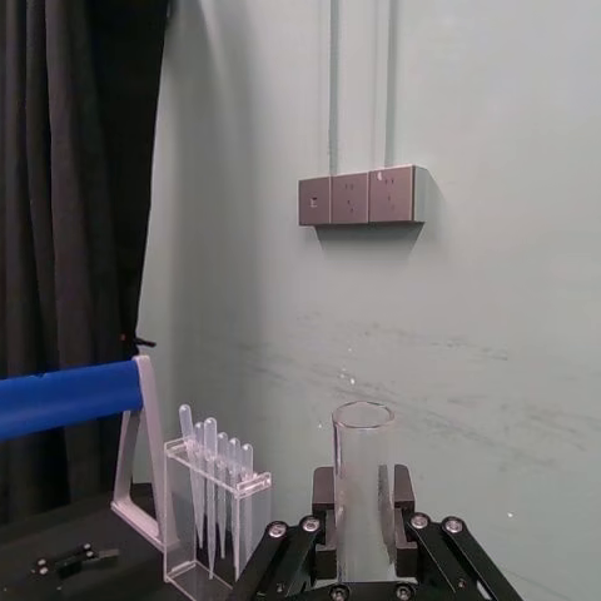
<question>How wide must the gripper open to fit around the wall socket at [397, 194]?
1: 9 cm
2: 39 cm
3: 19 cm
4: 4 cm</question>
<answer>1</answer>
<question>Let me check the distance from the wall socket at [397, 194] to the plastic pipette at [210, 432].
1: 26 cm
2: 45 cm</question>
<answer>2</answer>
